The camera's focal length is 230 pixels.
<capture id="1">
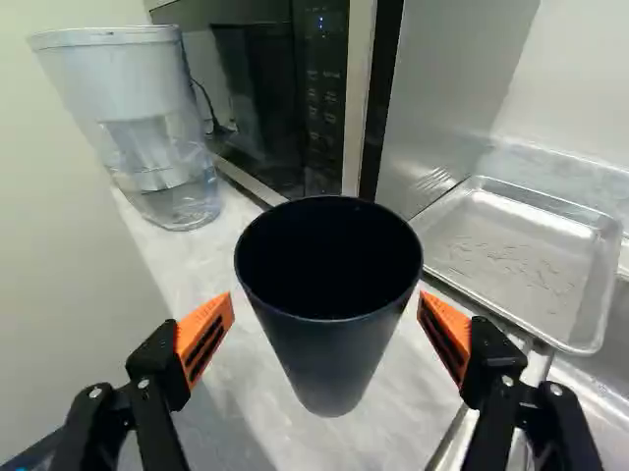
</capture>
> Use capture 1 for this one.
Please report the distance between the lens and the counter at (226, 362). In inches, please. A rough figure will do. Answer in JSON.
{"value_in": 9}
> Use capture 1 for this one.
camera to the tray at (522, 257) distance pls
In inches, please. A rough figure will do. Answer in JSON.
{"value_in": 13}
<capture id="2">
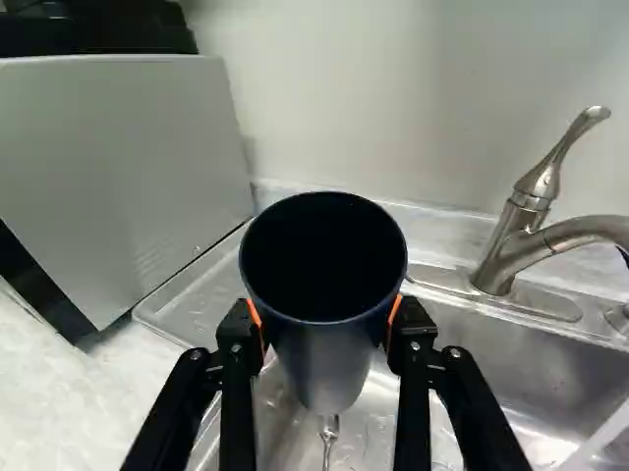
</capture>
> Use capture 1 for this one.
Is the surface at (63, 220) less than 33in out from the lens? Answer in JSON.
{"value": true}
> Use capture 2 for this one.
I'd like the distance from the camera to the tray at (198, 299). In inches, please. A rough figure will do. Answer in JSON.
{"value_in": 15}
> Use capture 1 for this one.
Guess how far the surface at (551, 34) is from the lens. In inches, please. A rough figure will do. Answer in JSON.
{"value_in": 14}
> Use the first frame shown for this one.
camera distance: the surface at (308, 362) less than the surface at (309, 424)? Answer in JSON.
{"value": true}
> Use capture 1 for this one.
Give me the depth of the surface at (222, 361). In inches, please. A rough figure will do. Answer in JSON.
{"value_in": 9}
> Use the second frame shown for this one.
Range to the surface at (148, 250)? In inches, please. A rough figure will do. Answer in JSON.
{"value_in": 13}
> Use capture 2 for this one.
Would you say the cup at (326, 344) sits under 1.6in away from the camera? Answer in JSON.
{"value": false}
